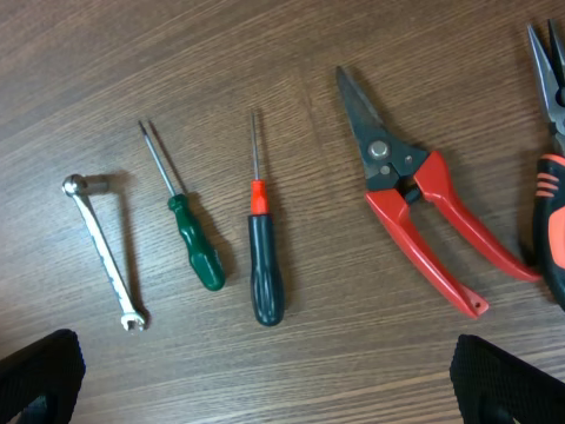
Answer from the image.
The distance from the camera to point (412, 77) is 24.5 cm.
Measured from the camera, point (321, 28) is 25.6 cm away.
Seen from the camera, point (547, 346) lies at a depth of 23.5 cm.
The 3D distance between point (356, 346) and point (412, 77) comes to 18.0 cm.
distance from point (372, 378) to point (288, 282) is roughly 8.5 cm
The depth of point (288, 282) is 26.8 cm.
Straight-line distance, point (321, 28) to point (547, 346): 24.5 cm.
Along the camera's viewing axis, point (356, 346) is 26.0 cm out.
